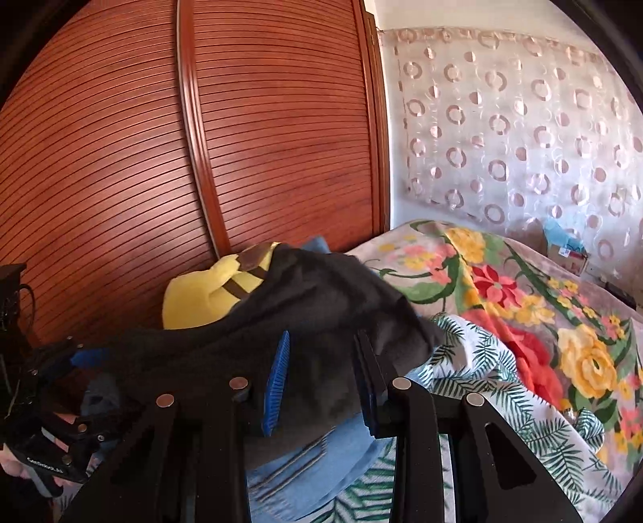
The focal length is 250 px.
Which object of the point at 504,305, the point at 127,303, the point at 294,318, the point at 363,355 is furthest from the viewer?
the point at 504,305

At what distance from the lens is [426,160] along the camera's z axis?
155.3 cm

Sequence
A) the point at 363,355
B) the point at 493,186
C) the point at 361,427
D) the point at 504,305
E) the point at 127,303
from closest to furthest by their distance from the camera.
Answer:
the point at 363,355 < the point at 361,427 < the point at 127,303 < the point at 504,305 < the point at 493,186

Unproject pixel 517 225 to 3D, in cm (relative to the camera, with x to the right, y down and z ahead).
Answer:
(128.6, -33.1, 122.8)

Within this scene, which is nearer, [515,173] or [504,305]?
[504,305]

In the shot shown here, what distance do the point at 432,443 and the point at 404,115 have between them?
77.94 inches

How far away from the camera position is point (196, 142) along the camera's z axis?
481 millimetres

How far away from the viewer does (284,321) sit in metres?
0.152

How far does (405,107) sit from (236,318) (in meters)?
1.920

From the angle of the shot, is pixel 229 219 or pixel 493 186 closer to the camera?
pixel 229 219

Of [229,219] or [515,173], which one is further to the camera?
[515,173]

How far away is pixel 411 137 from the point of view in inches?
60.72

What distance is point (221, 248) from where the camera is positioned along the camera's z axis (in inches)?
24.71

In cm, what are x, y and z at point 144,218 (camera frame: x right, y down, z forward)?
(-42.5, -14.0, 48.5)

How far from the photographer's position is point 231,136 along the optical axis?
21.00 inches

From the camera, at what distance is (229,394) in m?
0.072

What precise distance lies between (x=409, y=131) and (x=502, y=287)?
1392mm

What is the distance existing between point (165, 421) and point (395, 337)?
0.399ft

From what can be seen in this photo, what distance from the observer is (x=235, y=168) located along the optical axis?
1.891 feet

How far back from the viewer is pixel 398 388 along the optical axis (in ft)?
0.248

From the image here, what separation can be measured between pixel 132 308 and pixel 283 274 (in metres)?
0.592

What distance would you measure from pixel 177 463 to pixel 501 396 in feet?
1.406

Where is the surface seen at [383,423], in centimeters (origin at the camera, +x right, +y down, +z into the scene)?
(2.0, 4.6, 6.7)
